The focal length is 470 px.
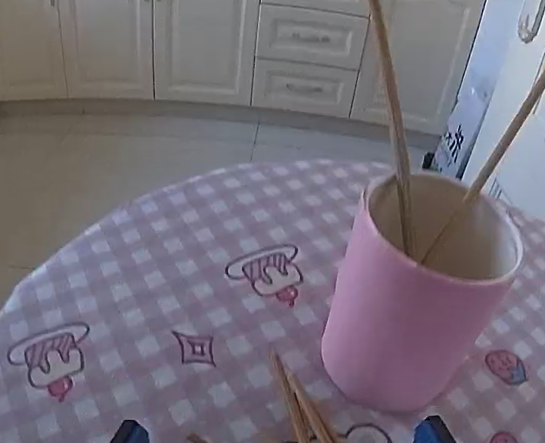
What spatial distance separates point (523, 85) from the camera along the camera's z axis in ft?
2.418

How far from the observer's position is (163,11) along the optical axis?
5.441ft

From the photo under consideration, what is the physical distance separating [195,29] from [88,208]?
31.25 inches

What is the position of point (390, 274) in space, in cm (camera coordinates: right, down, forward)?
(4.8, 2.1, 18.8)

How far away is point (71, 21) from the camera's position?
1.678 meters

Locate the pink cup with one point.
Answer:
(406, 329)

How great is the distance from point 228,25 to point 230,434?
1.700 metres

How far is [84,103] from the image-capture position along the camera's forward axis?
75.55 inches

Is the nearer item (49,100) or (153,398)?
(153,398)

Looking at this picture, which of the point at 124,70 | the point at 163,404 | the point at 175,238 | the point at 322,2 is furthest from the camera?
the point at 124,70

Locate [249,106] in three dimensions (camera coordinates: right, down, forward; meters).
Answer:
(-0.093, -0.475, 1.911)

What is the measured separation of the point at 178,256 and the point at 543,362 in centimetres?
26.4

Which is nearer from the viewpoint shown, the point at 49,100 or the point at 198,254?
the point at 198,254

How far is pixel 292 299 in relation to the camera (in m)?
0.300

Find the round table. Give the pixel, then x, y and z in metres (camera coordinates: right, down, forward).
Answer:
[141,322], at (-0.080, 0.059, 0.275)

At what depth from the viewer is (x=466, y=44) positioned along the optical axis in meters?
1.620

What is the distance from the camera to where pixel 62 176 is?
61.90 inches

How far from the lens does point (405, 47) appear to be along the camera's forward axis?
1.675 meters

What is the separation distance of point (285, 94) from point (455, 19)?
730 millimetres
